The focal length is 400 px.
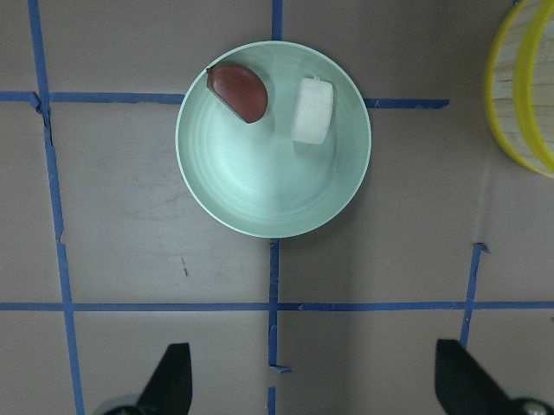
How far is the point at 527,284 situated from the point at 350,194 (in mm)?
261

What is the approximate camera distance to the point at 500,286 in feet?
1.610

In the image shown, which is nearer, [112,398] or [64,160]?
[64,160]

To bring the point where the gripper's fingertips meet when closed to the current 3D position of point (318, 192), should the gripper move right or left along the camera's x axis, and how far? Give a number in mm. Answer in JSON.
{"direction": "right", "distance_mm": 31}

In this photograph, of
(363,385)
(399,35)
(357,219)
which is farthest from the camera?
(363,385)

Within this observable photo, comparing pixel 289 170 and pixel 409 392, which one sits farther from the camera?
pixel 409 392

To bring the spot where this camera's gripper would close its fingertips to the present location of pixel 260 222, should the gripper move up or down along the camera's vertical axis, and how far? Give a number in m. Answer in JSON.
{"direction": "up", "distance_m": 0.043}

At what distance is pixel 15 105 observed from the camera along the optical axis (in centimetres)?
41.3

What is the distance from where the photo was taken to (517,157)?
1.425 feet

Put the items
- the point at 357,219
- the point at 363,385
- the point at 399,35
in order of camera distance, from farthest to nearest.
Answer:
1. the point at 363,385
2. the point at 357,219
3. the point at 399,35

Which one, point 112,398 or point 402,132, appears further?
point 112,398

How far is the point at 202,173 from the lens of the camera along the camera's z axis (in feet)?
1.404

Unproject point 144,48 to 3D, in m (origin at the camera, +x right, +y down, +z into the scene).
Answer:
(-0.137, -0.162, 0.406)

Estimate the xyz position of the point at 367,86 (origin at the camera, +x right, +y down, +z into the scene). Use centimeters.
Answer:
(9.3, -13.0, 42.4)

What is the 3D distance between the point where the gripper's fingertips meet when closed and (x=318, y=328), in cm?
34.7

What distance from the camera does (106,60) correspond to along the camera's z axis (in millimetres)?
407

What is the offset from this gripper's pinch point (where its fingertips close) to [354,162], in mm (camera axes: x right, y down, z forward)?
(67, -107, 265)

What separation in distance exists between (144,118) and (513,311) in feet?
1.627

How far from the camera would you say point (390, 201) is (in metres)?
0.457

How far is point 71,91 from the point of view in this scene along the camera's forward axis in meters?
0.413

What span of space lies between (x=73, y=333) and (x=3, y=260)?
4.52 inches

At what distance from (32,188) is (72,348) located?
0.199m

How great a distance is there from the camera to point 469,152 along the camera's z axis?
44.7cm

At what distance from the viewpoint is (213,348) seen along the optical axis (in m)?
0.495

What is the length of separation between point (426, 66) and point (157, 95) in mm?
283

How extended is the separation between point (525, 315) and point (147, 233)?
1.551ft

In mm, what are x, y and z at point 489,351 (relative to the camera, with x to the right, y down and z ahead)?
(269, 183, 513)
